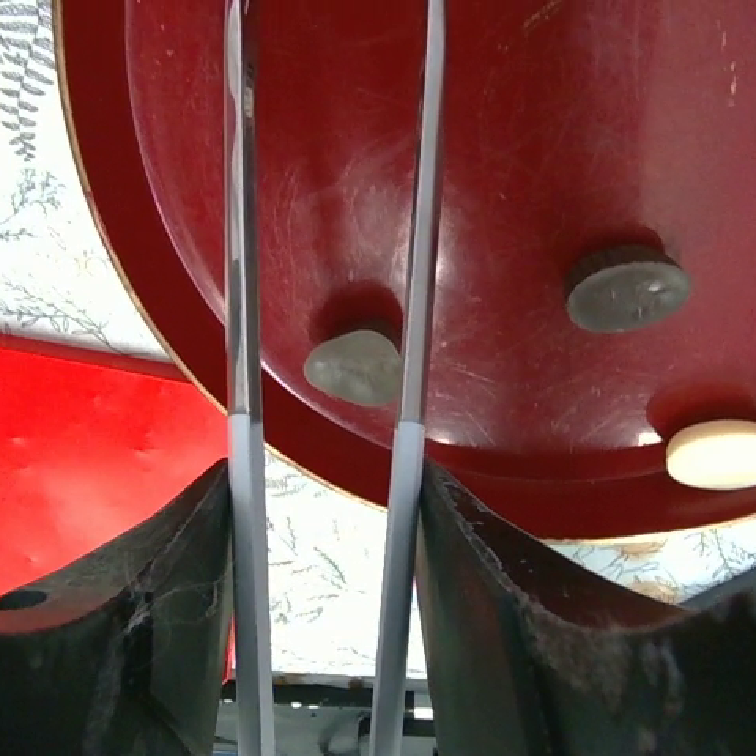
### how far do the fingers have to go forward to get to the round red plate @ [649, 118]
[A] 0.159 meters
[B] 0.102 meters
B

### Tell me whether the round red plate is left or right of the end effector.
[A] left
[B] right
B

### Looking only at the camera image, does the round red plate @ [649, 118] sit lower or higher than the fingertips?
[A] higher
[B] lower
A

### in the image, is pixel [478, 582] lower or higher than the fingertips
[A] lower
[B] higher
A

